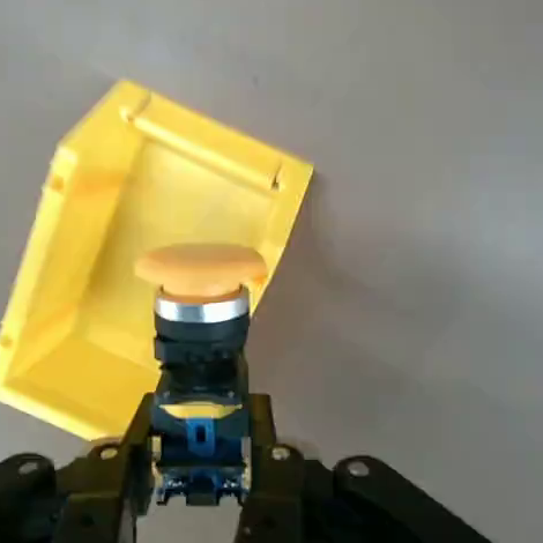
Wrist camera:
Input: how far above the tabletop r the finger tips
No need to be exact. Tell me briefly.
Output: The fingertips are 0.13 m off the tabletop.
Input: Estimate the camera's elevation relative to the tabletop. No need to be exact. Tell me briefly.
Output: The lens's height over the tabletop is 0.26 m.
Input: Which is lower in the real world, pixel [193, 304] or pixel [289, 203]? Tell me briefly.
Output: Of pixel [193, 304] and pixel [289, 203], pixel [289, 203] is lower.
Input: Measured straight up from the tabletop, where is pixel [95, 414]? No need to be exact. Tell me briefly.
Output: Measured up from the tabletop, pixel [95, 414] is at 0.05 m.
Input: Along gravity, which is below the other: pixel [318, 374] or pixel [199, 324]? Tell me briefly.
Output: The one that's lower is pixel [318, 374].
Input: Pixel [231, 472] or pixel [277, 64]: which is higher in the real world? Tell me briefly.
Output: Of pixel [231, 472] and pixel [277, 64], pixel [231, 472] is higher.
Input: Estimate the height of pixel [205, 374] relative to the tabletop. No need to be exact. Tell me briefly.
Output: Relative to the tabletop, the height of pixel [205, 374] is 0.15 m.
